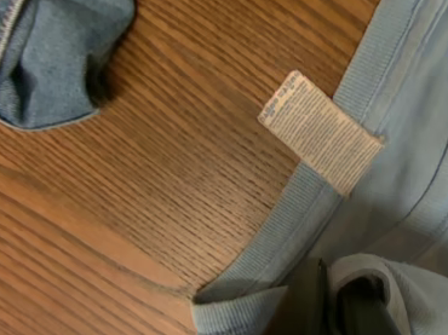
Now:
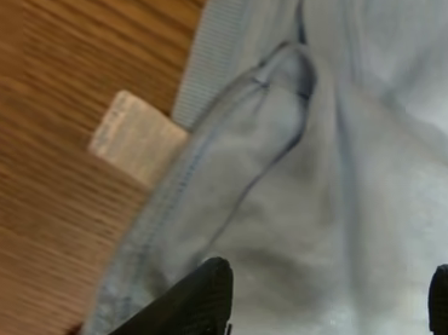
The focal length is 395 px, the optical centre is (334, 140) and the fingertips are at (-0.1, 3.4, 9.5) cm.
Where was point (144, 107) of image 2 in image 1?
[310, 87]
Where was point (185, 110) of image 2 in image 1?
[345, 93]
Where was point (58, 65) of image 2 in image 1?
[243, 42]
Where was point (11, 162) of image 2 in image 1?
[192, 121]
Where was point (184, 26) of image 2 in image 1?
[355, 17]
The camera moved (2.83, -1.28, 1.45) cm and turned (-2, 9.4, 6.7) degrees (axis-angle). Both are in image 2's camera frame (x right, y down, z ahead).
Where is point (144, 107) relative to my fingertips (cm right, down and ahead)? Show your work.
Match in image 1: (310, 87)
Lens distortion: small
Corrected for the turn = (310, 87) rotated by (2, -9.4, -6.7) degrees = (236, 79)
Parallax in x = 236 − 144 = 92 px
Pixels from centre = 236 − 334 = -98 px
Depth = (focal length × move right − pixels from centre × move ahead) ÷ parallax = (395 × 2.83 − (-98) × 1.45) ÷ 92 = (1117.85 − (-142.1)) ÷ 92 = 1259.95 ÷ 92 = 13.7 cm
Right of the camera = (x − centre x) × depth ÷ focal length = (144 − 334) × 13.7 ÷ 395 = -6.6 cm
Down from the camera = (y − centre y) × depth ÷ focal length = (107 − 140) × 13.7 ÷ 395 = -1.1 cm
Offset = (right, down, depth) − fingertips = (-6.6, -1.1, 13.7) − (-0.1, 3.4, 9.5) = (-6.5, -4.5, 4.2) cm
Between the fingers? no
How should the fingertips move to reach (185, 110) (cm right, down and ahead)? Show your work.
Match in image 1: (345, 93)
Lens distortion: small
Corrected for the turn = (345, 93) rotated by (2, -9.4, -6.7) degrees = (273, 81)
Parallax in x = 273 − 185 = 88 px
Pixels from centre = 273 − 334 = -61 px
Depth = (focal length × move right − pixels from centre × move ahead) ÷ parallax = (395 × 2.83 − (-61) × 1.45) ÷ 88 = (1117.85 − (-88.45)) ÷ 88 = 1206.3 ÷ 88 = 13.7 cm
Right of the camera = (x − centre x) × depth ÷ focal length = (185 − 334) × 13.7 ÷ 395 = -5.2 cm
Down from the camera = (y − centre y) × depth ÷ focal length = (110 − 140) × 13.7 ÷ 395 = -1.0 cm
Offset = (right, down, depth) − fingertips = (-5.2, -1.0, 13.7) − (-0.1, 3.4, 9.5) = (-5.1, -4.4, 4.2) cm
Between the fingers? no
